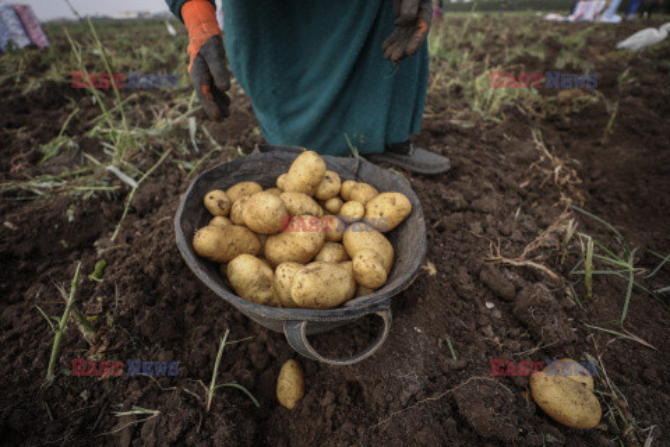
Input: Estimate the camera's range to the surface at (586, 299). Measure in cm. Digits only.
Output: 59.9
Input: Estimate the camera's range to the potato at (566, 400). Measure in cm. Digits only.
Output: 46.0
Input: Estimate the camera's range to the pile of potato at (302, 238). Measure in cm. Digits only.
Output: 54.8
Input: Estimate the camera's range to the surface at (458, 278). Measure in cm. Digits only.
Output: 62.7
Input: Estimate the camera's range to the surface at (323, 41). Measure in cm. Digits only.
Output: 74.2
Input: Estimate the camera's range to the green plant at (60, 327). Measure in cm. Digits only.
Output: 49.2
